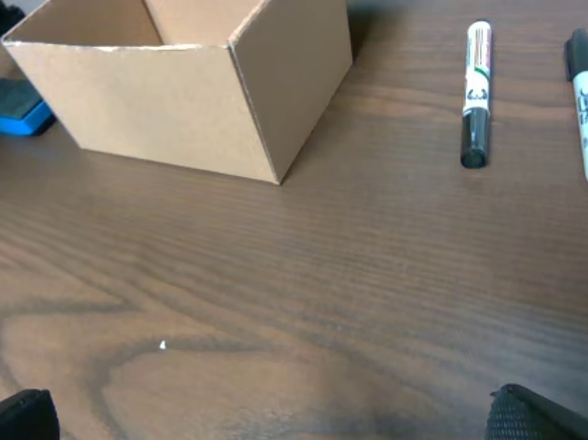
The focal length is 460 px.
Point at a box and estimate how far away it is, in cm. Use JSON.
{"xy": [181, 83], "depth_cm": 24.9}
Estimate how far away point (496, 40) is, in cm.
32.9
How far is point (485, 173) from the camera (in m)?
0.261
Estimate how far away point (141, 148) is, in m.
0.336
